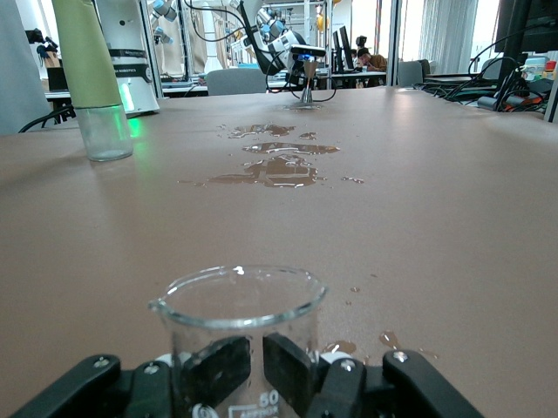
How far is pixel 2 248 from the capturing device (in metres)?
0.283

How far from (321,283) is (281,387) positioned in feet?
0.375

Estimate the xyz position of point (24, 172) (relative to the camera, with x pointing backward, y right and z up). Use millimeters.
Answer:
(-502, -384, 56)

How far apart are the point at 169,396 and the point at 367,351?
10.0 cm

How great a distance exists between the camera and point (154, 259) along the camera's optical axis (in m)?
0.256

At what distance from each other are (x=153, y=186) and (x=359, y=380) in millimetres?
370

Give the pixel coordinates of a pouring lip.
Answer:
(158, 305)

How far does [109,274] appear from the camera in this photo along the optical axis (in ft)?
0.786

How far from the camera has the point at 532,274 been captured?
0.710 ft

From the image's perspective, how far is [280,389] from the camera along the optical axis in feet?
0.326

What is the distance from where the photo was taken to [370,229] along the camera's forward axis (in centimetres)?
28.6

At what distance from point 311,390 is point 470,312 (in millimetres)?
137

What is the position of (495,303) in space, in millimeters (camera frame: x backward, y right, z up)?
(-194, 125, -54)

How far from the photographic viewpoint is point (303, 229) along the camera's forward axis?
0.292m

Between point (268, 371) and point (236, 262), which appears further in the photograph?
point (236, 262)

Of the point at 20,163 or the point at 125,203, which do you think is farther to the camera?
the point at 20,163

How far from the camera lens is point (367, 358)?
0.534 feet

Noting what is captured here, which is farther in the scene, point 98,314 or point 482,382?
point 98,314
